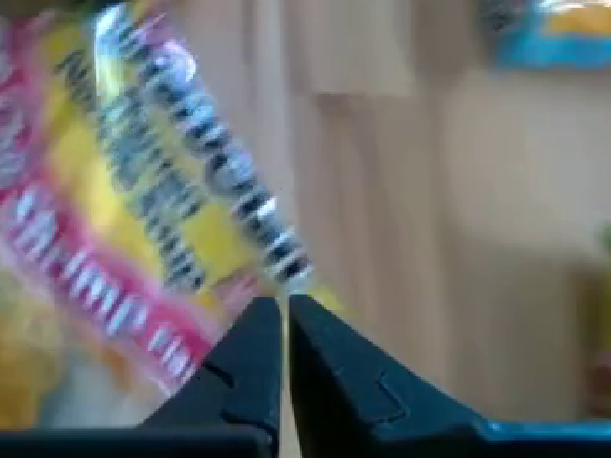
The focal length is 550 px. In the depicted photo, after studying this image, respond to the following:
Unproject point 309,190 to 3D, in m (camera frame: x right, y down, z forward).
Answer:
(0.001, -0.012, 0.172)

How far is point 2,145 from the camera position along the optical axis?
0.407ft

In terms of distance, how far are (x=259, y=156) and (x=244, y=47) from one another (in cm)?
3.8

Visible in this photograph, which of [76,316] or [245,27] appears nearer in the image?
[76,316]

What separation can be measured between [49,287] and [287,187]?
0.078m

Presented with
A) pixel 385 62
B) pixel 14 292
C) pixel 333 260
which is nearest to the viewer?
pixel 14 292

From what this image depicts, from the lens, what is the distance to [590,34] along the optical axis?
185 millimetres

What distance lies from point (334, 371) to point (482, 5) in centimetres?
17.7

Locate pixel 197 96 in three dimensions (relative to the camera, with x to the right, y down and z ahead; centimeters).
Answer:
(-2.9, -3.5, 14.1)

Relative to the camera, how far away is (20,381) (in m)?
0.117

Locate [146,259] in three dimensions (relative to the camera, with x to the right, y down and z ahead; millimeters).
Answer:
(-38, 7, 127)

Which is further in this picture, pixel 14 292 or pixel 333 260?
pixel 333 260

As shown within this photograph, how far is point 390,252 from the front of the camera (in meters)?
0.174

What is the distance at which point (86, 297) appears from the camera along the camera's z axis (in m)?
0.122

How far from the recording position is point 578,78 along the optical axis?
0.210m

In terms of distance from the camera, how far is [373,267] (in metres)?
0.172

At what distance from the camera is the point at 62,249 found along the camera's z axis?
0.401ft

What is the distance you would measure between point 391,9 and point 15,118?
0.133 m

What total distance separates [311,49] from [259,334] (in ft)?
0.414

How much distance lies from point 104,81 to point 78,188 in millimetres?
30

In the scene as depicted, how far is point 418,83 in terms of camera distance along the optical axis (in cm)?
19.2

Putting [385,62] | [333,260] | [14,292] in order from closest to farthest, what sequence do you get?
[14,292] < [333,260] < [385,62]
